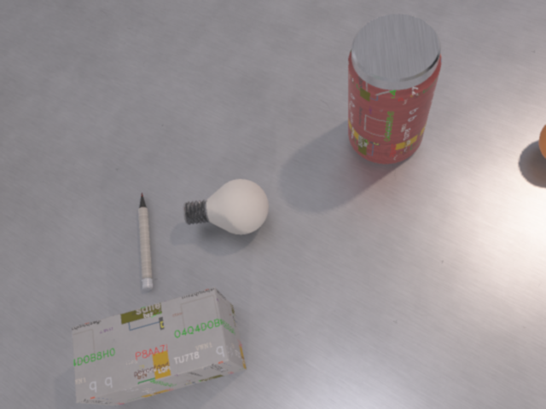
Report the depth value at the pen @ (145, 245). Give it in centimetres. Digits only. 53.6
Report the depth value at the jar @ (392, 86). Give it in centimetres. Digits only. 42.2
Report the depth value at the bulb @ (231, 208). Give it in centimetres. Digits only. 48.9
Report the depth value at the box @ (156, 348). Give it in centimetres. Digits only. 41.7
Report the depth value at pixel (391, 89). Give it in centimetres. Digits only. 42.5
